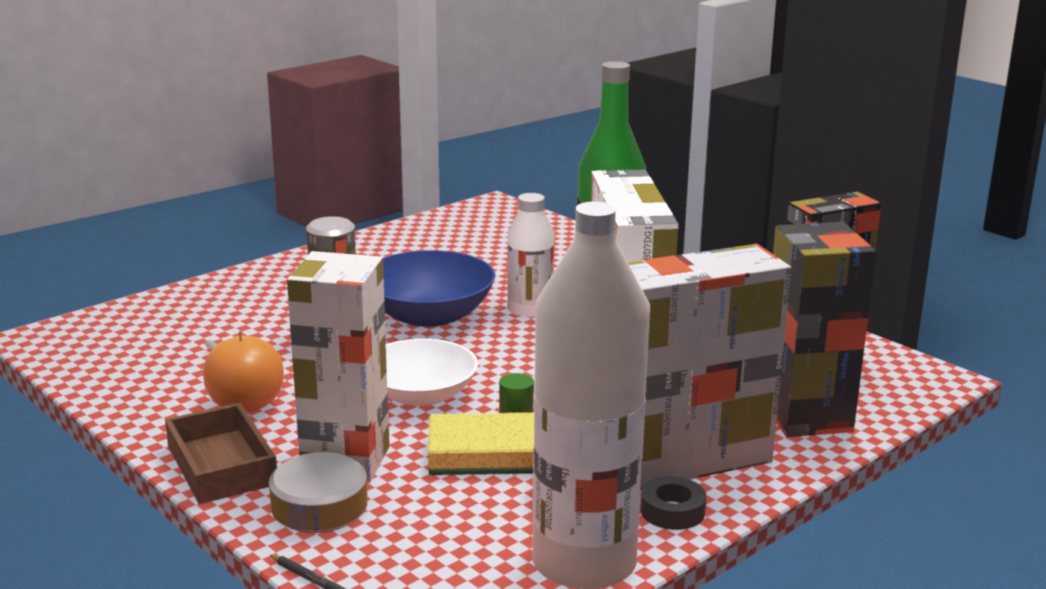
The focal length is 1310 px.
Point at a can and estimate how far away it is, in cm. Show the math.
Location: (318, 492)
Edge pixels: (270, 492), (367, 492)
Size in pixels = 367 - 270 = 97 px
Real size ≈ 8.3 cm
Distance from the camera = focal length * real size / size in pixels = 1310 * 8.3 / 97 = 112.1 cm
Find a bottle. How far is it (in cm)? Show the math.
Location: (529, 255)
Edge pixels: (530, 193), (530, 316)
Size in pixels = 316 - 193 = 123 px
Real size ≈ 14.7 cm
Distance from the camera = focal length * real size / size in pixels = 1310 * 14.7 / 123 = 156.6 cm
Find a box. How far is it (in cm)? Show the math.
Location: (712, 359)
Edge pixels: (708, 251), (722, 472)
Size in pixels = sqrt((722 - 708)^2 + (472 - 251)^2) = 221 px
Real size ≈ 21.1 cm
Distance from the camera = focal length * real size / size in pixels = 1310 * 21.1 / 221 = 125.1 cm
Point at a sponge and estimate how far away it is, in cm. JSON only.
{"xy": [480, 444], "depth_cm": 121.9}
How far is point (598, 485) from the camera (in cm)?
102.2
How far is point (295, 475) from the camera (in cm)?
115.0
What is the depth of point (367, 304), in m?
1.147
